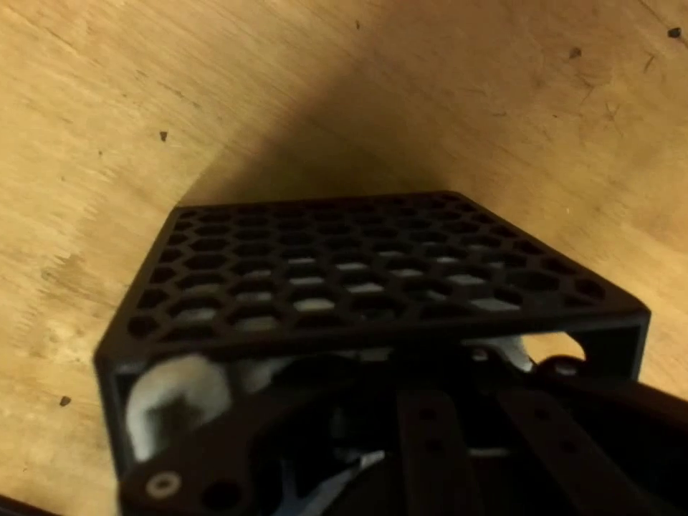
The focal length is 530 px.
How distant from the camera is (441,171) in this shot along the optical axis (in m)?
0.252

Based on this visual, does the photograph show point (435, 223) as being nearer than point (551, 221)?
Yes

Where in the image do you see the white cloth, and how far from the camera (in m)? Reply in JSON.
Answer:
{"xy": [183, 378], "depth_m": 0.109}

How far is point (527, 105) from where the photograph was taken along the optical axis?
248 millimetres

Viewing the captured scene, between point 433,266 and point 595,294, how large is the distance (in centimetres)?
4.3

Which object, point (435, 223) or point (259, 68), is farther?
point (259, 68)

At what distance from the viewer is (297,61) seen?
0.224 metres

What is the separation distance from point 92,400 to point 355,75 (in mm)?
204

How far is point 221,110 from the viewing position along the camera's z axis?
22.5cm

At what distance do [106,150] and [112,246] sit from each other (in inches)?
1.72

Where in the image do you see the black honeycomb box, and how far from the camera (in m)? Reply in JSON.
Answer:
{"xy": [331, 343], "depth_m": 0.115}

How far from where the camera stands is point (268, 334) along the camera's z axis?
116mm

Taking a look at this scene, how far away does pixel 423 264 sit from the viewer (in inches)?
6.30

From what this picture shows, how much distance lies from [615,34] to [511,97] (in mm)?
53

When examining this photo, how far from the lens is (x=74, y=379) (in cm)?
25.6

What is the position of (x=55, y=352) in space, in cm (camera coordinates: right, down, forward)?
(-14.0, 4.6, 25.0)

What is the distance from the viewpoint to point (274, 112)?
22.9 centimetres

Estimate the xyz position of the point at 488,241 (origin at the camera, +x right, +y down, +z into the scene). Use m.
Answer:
(0.049, -0.005, 0.181)

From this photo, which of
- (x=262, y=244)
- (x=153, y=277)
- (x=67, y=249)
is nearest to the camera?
(x=153, y=277)

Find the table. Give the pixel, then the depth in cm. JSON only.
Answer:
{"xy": [36, 178], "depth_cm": 22.1}
